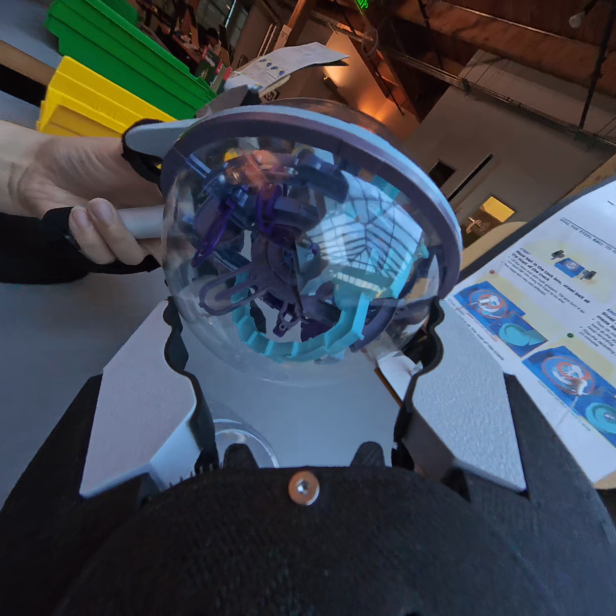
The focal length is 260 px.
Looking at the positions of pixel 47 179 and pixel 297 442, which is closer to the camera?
pixel 47 179

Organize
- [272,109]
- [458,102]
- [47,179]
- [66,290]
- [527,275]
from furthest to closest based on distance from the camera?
[458,102] > [527,275] > [66,290] > [47,179] > [272,109]

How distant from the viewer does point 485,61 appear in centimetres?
402.3

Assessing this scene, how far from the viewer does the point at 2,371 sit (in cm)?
17.8

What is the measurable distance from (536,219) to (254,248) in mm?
507

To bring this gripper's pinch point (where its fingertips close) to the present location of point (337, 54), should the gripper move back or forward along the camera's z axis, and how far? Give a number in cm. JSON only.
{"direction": "forward", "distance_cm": 80.2}

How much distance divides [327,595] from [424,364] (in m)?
0.09

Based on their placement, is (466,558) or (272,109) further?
(272,109)

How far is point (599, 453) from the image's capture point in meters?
0.31

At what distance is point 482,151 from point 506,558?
17.752 feet

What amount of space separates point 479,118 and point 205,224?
5.63 metres

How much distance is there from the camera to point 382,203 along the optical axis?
9.6 centimetres

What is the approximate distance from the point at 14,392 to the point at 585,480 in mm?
284

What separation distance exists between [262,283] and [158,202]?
0.14 m

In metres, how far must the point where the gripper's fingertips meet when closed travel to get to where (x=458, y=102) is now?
5.87

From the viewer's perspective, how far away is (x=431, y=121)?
14.898ft

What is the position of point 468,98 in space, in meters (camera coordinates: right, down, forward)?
(2.593, -3.380, 4.173)

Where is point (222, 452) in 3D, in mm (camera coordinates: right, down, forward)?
(-74, 126, 225)

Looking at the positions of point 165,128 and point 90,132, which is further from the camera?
point 90,132

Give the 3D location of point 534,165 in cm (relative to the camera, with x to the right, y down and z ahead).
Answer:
(317.5, -200.8, 363.0)

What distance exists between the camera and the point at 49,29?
0.45 m

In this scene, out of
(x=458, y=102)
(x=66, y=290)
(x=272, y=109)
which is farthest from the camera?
(x=458, y=102)

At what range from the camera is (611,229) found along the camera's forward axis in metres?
0.37

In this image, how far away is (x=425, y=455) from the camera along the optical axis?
0.217 feet

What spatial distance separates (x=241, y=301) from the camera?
0.392ft

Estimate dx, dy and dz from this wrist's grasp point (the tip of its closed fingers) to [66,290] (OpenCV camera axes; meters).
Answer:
(-0.226, -0.004, 0.091)

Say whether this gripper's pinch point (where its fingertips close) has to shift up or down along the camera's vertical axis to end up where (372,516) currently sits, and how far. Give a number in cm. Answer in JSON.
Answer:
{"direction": "down", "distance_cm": 5.1}
